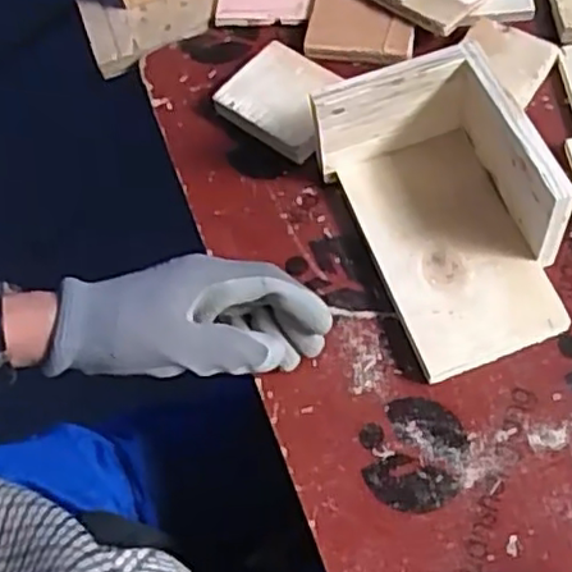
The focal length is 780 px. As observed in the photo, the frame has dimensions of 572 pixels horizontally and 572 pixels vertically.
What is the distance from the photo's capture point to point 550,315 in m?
0.507

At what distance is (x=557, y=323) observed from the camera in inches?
19.97

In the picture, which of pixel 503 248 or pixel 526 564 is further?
pixel 503 248

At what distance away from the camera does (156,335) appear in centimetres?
46.6

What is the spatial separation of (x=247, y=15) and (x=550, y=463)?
429mm

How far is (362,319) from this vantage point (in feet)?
1.775

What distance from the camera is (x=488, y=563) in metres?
0.467

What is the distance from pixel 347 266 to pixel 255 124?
0.449 ft

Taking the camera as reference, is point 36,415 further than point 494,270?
Yes

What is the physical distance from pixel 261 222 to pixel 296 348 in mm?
110

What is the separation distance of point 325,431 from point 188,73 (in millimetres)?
316

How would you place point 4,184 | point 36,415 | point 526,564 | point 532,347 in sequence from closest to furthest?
1. point 526,564
2. point 532,347
3. point 36,415
4. point 4,184

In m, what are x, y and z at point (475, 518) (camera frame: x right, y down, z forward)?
(0.115, 0.139, 0.478)

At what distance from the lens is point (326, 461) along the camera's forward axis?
50.4cm

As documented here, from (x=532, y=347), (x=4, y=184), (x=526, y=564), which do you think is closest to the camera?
(x=526, y=564)

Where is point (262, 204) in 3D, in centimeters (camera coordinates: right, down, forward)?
(-1.6, -6.2, 58.7)

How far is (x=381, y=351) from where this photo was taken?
0.529 meters

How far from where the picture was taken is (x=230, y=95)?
1.982 ft

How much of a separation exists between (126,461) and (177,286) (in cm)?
20.4

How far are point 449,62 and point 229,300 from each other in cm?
21.9

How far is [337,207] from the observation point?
58.6 centimetres

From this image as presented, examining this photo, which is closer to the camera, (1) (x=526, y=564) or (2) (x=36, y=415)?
(1) (x=526, y=564)

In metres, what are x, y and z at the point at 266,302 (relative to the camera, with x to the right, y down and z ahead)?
(-0.011, 0.010, 0.511)
